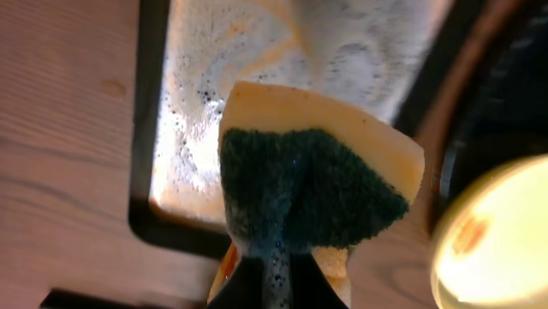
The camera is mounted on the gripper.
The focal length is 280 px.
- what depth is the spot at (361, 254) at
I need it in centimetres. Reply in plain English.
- It's 29.9 centimetres away.
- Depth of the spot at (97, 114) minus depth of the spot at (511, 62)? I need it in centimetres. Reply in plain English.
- Looks like 3.2 centimetres.
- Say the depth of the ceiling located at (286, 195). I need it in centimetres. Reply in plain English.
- I don't see the ceiling anywhere in the frame.
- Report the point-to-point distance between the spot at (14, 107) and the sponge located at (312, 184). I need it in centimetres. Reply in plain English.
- ~27.8 centimetres
